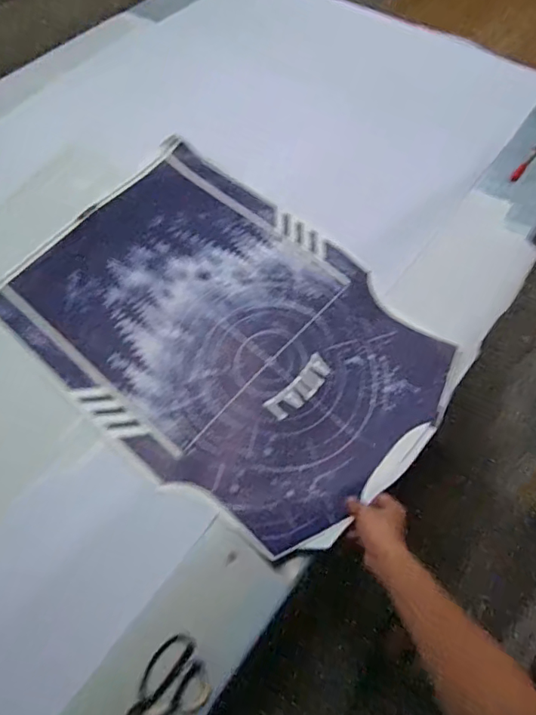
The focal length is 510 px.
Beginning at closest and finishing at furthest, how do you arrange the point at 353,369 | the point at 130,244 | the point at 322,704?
the point at 322,704, the point at 353,369, the point at 130,244

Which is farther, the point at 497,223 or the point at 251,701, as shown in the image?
the point at 497,223

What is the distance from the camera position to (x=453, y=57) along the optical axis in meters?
1.14

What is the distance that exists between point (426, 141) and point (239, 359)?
2.124 ft

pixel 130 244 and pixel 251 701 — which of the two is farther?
pixel 130 244

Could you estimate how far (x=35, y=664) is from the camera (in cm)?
63.8

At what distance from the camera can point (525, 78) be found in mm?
1116

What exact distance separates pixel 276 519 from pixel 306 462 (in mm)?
93

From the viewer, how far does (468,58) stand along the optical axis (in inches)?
44.96

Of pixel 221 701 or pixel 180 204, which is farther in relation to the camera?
pixel 180 204

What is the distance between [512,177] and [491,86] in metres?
0.25

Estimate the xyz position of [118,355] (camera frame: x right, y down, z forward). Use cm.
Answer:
(-24.3, -0.3, 83.0)

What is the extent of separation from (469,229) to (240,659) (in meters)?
0.81

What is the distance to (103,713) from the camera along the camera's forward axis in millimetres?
605

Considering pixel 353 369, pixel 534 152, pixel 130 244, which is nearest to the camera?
pixel 353 369

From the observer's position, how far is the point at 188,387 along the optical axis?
80.1 cm

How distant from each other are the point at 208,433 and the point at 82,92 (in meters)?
0.88

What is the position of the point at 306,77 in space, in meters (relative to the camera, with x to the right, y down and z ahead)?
(0.091, -0.656, 1.176)

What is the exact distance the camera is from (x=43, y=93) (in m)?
1.16

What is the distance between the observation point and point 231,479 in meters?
0.73

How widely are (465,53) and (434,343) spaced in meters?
0.77

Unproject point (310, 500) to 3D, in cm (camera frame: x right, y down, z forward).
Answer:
(6.0, 20.2, 72.3)

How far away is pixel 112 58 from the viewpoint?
46.70 inches
